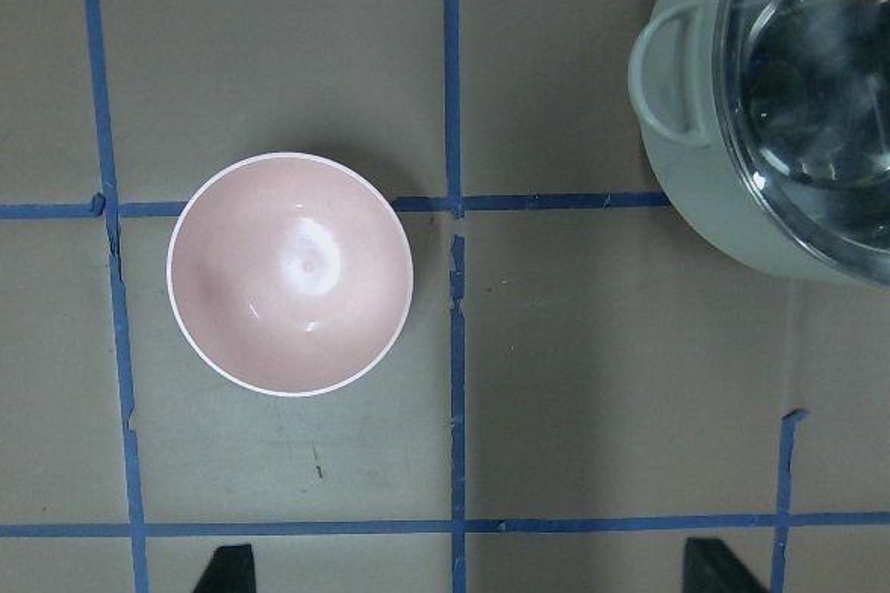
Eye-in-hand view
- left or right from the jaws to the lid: right
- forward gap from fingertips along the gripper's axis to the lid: 11.3 in
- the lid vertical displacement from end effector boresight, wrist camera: 7.9 in up
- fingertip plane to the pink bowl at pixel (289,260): 13.0 in
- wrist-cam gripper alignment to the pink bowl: 3.8 in left, then 2.1 in up
